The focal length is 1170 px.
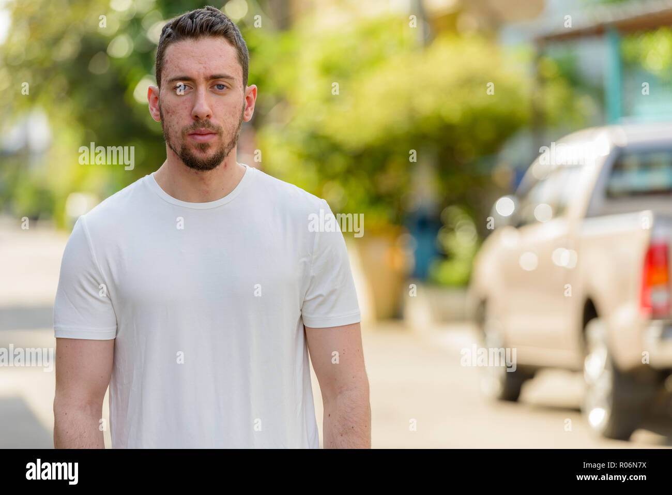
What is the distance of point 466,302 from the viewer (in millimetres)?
16422

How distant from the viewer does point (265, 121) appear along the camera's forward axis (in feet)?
91.2

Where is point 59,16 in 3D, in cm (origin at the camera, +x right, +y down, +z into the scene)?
(-469, -392, 1983)

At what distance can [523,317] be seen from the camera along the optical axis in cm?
966

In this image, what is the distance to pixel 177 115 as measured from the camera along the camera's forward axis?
3004 mm

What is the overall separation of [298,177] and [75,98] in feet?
20.2

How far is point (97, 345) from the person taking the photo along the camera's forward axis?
2990 millimetres

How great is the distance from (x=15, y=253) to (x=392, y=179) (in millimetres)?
28825

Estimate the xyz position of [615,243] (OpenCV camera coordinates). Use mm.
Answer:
(1866, -24, 7812)

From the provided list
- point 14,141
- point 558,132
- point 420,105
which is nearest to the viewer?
point 420,105

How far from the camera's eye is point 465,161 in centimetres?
1920

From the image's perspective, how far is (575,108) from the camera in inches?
1019

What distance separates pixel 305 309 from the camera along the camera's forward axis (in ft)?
10.0

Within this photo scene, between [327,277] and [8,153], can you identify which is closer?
[327,277]

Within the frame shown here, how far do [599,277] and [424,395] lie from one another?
2.87 metres

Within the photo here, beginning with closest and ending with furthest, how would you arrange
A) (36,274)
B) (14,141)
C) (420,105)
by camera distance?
(420,105)
(36,274)
(14,141)

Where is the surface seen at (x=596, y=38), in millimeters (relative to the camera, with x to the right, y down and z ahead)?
(3675, -2949, 16516)

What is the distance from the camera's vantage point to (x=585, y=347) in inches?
335

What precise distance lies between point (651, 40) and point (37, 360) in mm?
18009

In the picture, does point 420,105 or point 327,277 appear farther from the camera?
point 420,105

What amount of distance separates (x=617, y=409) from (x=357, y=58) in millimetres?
13454

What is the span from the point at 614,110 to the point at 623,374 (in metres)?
8.46

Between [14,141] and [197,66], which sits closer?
[197,66]
